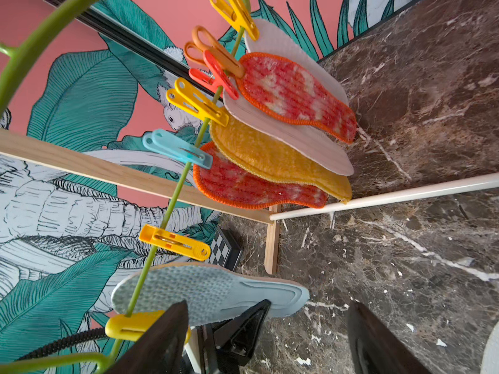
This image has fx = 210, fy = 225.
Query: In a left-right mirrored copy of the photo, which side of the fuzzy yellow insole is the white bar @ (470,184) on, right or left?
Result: left
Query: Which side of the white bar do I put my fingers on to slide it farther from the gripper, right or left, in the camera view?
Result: left
